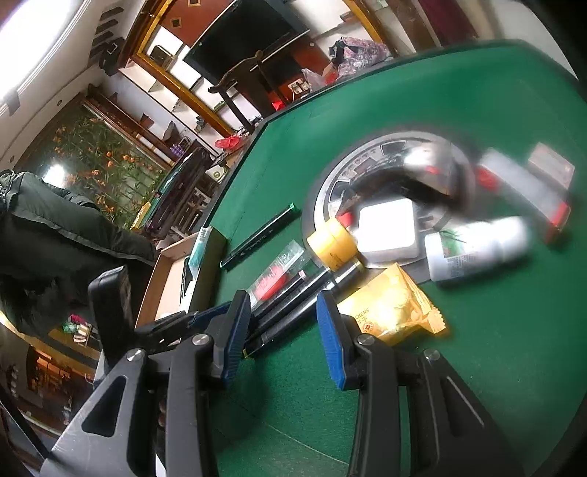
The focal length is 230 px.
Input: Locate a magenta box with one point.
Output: Not in frame
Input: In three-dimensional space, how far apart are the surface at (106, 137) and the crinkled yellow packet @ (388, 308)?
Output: 3.562 meters
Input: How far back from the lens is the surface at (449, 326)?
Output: 0.113 meters
